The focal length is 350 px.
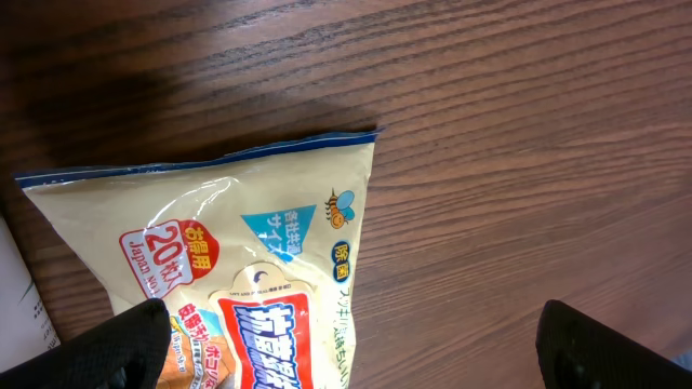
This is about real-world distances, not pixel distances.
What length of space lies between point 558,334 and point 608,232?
11.44 inches

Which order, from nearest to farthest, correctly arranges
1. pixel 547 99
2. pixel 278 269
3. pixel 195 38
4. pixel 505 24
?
pixel 195 38 < pixel 278 269 < pixel 505 24 < pixel 547 99

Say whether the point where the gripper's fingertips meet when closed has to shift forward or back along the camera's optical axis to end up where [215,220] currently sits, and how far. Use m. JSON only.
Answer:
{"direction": "forward", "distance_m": 0.045}

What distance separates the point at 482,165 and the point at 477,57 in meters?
0.066

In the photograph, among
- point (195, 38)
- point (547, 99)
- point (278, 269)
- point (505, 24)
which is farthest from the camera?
point (547, 99)

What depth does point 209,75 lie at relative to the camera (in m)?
0.141

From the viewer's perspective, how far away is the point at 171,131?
0.478 feet

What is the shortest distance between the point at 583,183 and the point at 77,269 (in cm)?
31.9

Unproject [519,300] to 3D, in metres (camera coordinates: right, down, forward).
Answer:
(0.152, 0.093, 0.307)

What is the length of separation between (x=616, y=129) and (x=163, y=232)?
0.289 metres

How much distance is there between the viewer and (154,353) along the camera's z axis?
0.273ft

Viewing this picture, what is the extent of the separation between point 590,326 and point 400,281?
16.9cm

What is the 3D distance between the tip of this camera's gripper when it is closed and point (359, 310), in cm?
15.1

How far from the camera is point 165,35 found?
130 millimetres

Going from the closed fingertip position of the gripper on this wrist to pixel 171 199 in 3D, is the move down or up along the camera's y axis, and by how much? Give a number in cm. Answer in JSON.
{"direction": "up", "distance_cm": 3.2}

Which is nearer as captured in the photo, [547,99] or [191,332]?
[191,332]

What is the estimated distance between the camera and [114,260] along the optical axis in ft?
0.432

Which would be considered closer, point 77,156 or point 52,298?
point 77,156

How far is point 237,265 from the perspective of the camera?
15.1cm

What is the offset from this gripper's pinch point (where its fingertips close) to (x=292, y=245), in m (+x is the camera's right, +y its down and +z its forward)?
(-0.023, -0.012, 0.058)

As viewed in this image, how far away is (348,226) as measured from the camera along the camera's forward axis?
0.555 feet

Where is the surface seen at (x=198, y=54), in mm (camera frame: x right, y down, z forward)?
(-58, -55, 136)

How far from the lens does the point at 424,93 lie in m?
0.179

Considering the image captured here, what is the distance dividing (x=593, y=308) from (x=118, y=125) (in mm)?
445

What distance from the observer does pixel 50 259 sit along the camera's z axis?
0.153 m

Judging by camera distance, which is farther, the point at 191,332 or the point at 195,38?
the point at 191,332

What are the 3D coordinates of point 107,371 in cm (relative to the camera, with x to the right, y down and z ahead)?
(-4.7, 3.4, 6.8)
